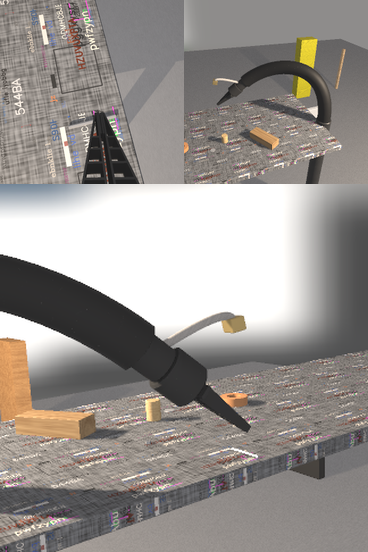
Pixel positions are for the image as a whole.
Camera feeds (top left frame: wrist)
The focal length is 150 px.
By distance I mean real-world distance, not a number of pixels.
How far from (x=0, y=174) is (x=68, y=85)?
0.448ft

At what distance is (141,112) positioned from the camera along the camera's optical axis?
114.0cm

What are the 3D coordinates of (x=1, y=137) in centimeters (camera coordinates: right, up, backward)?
(-11.4, -5.7, -18.2)

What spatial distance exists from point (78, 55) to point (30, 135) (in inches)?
4.88

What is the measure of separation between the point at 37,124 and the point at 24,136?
21 millimetres

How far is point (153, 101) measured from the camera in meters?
1.166

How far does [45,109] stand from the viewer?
0.194 meters

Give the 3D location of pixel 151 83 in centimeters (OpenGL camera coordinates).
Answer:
(45.4, 6.4, -119.0)

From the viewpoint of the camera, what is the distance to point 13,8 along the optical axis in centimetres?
21.6

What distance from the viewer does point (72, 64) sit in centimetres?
20.9

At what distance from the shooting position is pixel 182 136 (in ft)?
3.734

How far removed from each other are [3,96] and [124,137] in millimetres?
167

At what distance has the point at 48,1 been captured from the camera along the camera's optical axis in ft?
0.733

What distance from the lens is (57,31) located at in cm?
21.6

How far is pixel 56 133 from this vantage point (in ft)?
0.623

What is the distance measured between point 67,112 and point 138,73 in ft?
3.562

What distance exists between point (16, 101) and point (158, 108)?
113.7cm

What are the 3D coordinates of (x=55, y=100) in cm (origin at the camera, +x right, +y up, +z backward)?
(-4.8, -1.2, -19.7)
